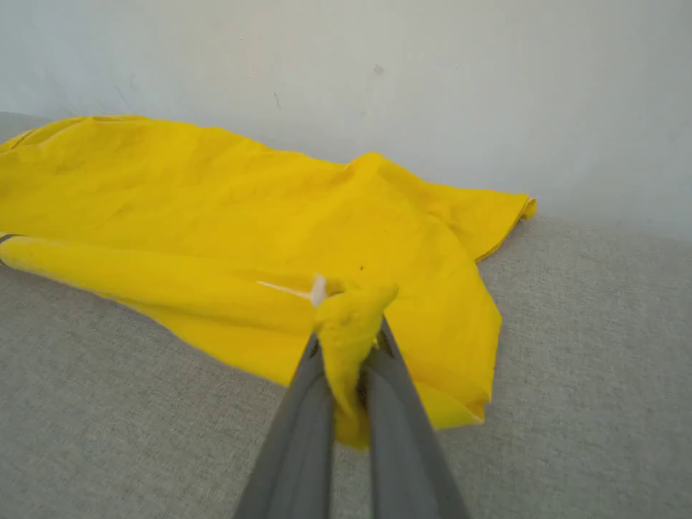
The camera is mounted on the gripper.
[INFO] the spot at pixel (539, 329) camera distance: 21 cm
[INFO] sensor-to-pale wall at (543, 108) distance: 33 cm
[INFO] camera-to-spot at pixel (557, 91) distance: 32 cm
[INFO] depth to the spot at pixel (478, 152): 39 cm
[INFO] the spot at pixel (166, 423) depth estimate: 17 cm
